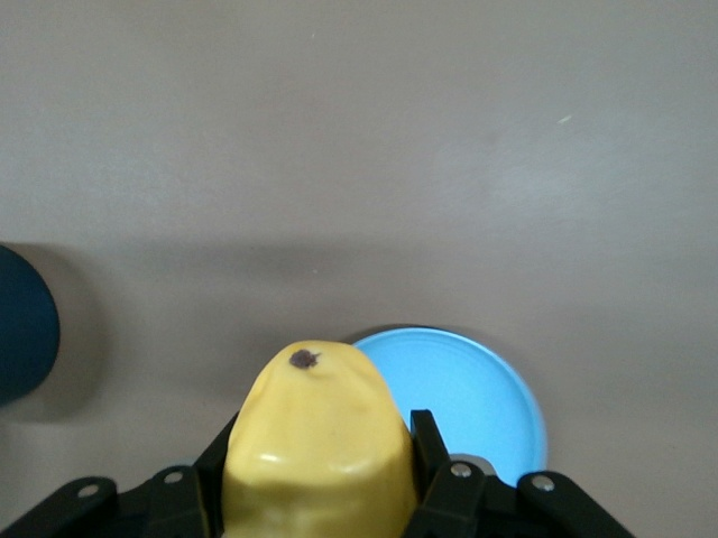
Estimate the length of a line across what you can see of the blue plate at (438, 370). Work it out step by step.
Real size ≈ 18.3 cm
Opposite edges: (368, 336), (547, 450)
Size in the image = √((547 − 368)² + (450 − 336)²) = 212 px
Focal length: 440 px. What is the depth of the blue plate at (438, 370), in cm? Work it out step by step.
Depth = focal length × real size / size in the image = 440 × 18.3 / 212 = 38.0 cm
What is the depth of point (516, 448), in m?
0.361
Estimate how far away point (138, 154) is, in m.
0.376
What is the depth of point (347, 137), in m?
0.356
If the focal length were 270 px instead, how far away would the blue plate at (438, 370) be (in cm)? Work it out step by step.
Depth = focal length × real size / size in the image = 270 × 18.3 / 212 = 23.3 cm
